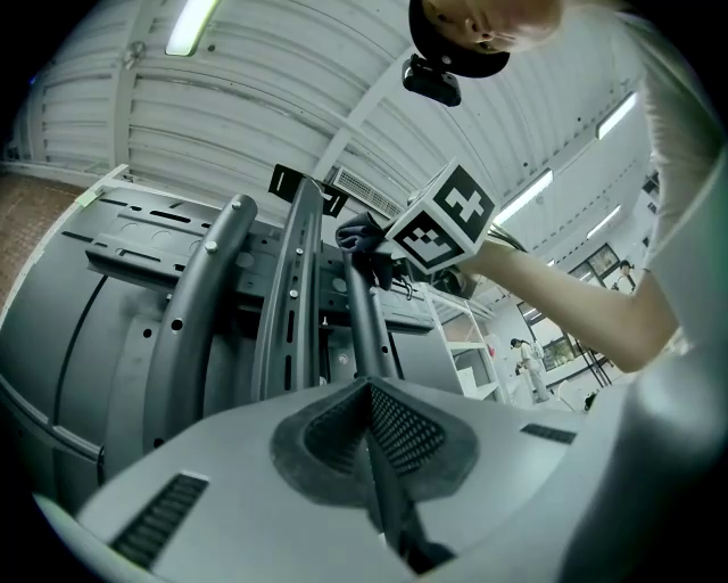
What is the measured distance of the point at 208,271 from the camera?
0.134 m

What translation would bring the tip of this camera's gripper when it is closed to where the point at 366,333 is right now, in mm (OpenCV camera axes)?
(-7, 0, 112)

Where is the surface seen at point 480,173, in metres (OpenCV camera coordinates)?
(1.217, -1.264, 1.412)

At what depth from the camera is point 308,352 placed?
19.6 centimetres

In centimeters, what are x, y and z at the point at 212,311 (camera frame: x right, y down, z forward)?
(-14.3, 1.8, 12.8)

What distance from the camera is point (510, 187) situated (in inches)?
59.25

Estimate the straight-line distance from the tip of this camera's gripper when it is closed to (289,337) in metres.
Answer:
0.136

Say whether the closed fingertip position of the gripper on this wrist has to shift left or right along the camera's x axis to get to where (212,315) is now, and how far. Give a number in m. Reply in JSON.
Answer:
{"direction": "left", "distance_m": 0.151}

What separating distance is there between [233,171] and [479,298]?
470.3 cm

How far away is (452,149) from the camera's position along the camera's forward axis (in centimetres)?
123.6

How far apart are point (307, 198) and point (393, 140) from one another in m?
1.359

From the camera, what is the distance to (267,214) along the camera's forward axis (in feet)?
5.008

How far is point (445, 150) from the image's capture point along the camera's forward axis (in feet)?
4.091

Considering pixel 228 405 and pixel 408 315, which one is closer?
pixel 228 405

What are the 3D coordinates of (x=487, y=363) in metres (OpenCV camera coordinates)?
(1.254, 0.741, 1.489)

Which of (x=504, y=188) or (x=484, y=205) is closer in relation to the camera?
(x=484, y=205)

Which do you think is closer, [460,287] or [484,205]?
[484,205]

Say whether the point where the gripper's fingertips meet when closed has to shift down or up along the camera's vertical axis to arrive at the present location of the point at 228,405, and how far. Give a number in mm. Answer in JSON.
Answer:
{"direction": "down", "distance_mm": 78}

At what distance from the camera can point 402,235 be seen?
0.508 ft

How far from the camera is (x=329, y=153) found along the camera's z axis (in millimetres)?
1081

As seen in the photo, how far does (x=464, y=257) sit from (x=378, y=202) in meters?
1.456

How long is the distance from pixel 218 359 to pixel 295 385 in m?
0.109

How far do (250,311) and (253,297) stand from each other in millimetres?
19

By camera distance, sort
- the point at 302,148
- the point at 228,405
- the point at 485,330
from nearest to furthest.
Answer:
the point at 228,405, the point at 302,148, the point at 485,330

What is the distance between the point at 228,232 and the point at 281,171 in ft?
1.376

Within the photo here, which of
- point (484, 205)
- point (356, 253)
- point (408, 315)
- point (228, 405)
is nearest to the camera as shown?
point (484, 205)

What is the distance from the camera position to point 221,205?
1.316m
